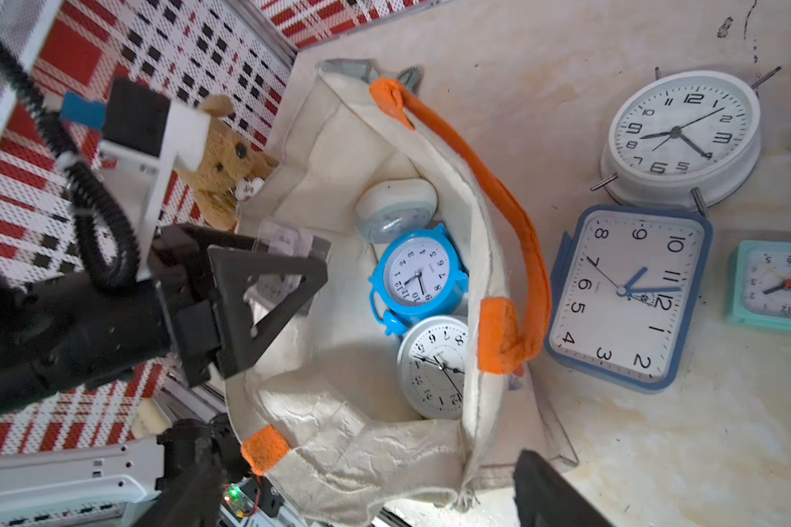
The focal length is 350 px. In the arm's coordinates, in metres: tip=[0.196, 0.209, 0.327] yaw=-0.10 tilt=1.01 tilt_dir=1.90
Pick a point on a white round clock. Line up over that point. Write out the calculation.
White round clock: pixel (436, 364)
Going straight down, the gripper lands at: (477, 467)
Offset right in the picture ≈ -0.086 m
Offset up in the picture ≈ 0.085 m
Picture right, in the arm's axes = (cos(yaw), sin(yaw)) = (cos(-0.10), sin(-0.10)) = (0.995, -0.100)
Picture up, in the arm's axes = (-sin(yaw), cos(yaw)) = (0.100, 0.995)
Move = offset right × picture right + offset up × picture up = -0.086 × (0.995, -0.100) + 0.085 × (0.100, 0.995) = (-0.077, 0.093) m
Target = tip + move = (0.196, 0.209) + (-0.077, 0.093) = (0.119, 0.302) m
Length of the move = √((-0.077)² + 0.093²) = 0.121 m
Lined up already (within 0.02 m)? 0.121 ≥ 0.02, so no
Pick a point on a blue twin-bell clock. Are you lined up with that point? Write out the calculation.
Blue twin-bell clock: pixel (419, 277)
Going straight down, the gripper lands at: (477, 467)
Offset right in the picture ≈ -0.101 m
Offset up in the picture ≈ 0.187 m
Picture right, in the arm's axes = (cos(yaw), sin(yaw)) = (cos(-0.10), sin(-0.10)) = (0.995, -0.100)
Picture up, in the arm's axes = (-sin(yaw), cos(yaw)) = (0.100, 0.995)
Move = offset right × picture right + offset up × picture up = -0.101 × (0.995, -0.100) + 0.187 × (0.100, 0.995) = (-0.082, 0.196) m
Target = tip + move = (0.196, 0.209) + (-0.082, 0.196) = (0.114, 0.405) m
Length of the move = √((-0.082)² + 0.196²) = 0.212 m
Lined up (within 0.02 m)? 0.212 ≥ 0.02, so no
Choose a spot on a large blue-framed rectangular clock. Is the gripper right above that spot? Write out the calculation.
Large blue-framed rectangular clock: pixel (627, 297)
Going straight down, the gripper lands at: (477, 467)
Offset right in the picture ≈ 0.093 m
Offset up in the picture ≈ 0.124 m
Picture right, in the arm's axes = (cos(yaw), sin(yaw)) = (cos(-0.10), sin(-0.10)) = (0.995, -0.100)
Picture up, in the arm's axes = (-sin(yaw), cos(yaw)) = (0.100, 0.995)
Move = offset right × picture right + offset up × picture up = 0.093 × (0.995, -0.100) + 0.124 × (0.100, 0.995) = (0.105, 0.114) m
Target = tip + move = (0.196, 0.209) + (0.105, 0.114) = (0.301, 0.323) m
Length of the move = √(0.105² + 0.114²) = 0.155 m
Lined up (within 0.02 m)? 0.155 ≥ 0.02, so no
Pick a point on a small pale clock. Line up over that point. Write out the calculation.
Small pale clock: pixel (396, 211)
Going straight down, the gripper lands at: (477, 467)
Offset right in the picture ≈ -0.102 m
Offset up in the picture ≈ 0.249 m
Picture right, in the arm's axes = (cos(yaw), sin(yaw)) = (cos(-0.10), sin(-0.10)) = (0.995, -0.100)
Picture up, in the arm's axes = (-sin(yaw), cos(yaw)) = (0.100, 0.995)
Move = offset right × picture right + offset up × picture up = -0.102 × (0.995, -0.100) + 0.249 × (0.100, 0.995) = (-0.077, 0.258) m
Target = tip + move = (0.196, 0.209) + (-0.077, 0.258) = (0.119, 0.467) m
Length of the move = √((-0.077)² + 0.258²) = 0.269 m
Lined up already (within 0.02 m)? 0.269 ≥ 0.02, so no
